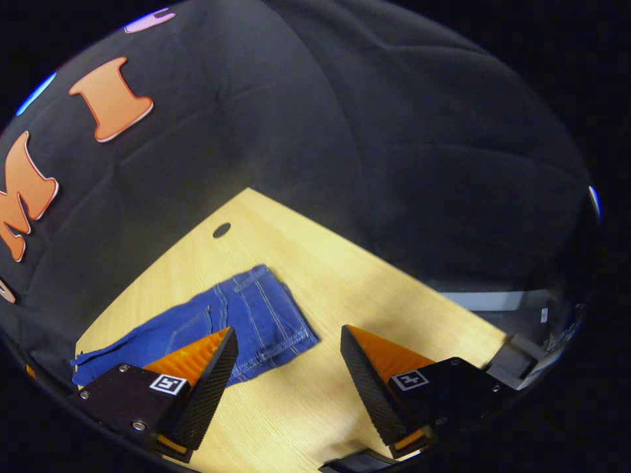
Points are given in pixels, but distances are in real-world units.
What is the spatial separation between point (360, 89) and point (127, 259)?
2.525ft

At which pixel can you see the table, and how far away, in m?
[361, 296], 0.233 m

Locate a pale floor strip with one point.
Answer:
(484, 299)

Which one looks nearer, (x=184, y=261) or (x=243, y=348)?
(x=243, y=348)

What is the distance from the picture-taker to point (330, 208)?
62.3cm

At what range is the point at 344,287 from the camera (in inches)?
9.87

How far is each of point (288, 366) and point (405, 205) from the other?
499 mm

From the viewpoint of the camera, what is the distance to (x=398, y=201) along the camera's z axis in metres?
0.53

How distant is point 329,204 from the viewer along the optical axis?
24.15 inches

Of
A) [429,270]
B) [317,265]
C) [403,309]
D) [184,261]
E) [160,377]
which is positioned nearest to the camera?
[160,377]

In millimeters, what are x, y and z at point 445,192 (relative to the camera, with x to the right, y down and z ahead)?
(321, -120, 432)

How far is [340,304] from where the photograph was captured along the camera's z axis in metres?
0.23

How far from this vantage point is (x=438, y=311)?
0.18 m

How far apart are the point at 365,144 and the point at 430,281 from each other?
1.843 feet

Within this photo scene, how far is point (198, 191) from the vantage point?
1.558 feet

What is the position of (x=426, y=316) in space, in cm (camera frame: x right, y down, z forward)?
(12.1, 9.3, 18.5)

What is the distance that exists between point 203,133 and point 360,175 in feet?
1.35

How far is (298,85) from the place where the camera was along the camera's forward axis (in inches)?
14.43

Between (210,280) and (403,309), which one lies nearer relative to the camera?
(403,309)

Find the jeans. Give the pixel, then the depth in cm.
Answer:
(248, 316), 24.1 cm
